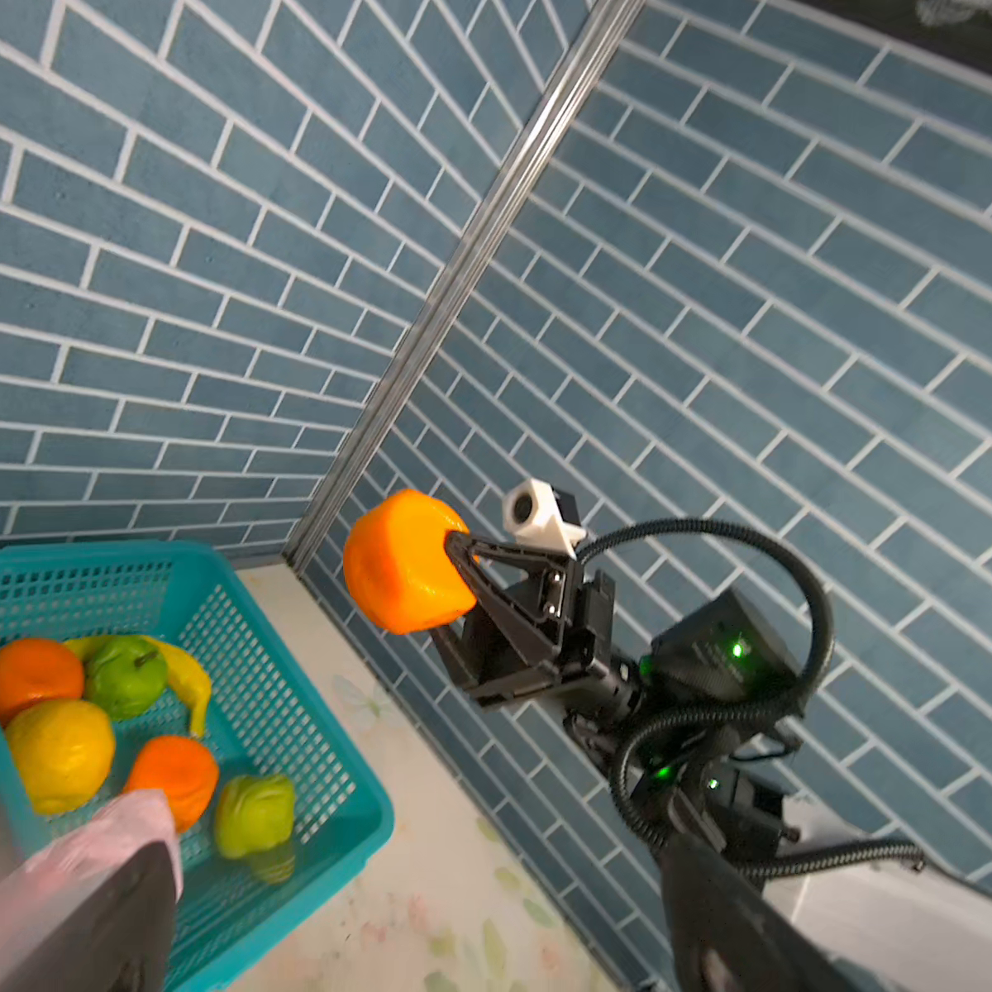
left or right of the jaws: the orange near (174, 766) left
how far do I still have to push forward to be even with the orange near (174, 766)
(Unit: metres) 0.281 meters
